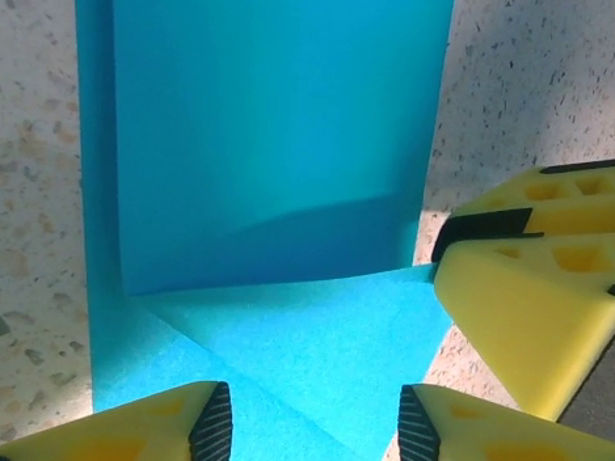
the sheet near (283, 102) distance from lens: 109 millimetres
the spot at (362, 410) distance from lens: 160 millimetres
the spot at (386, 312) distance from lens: 138 millimetres
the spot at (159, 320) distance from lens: 103 millimetres
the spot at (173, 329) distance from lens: 107 millimetres
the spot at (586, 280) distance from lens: 97 millimetres
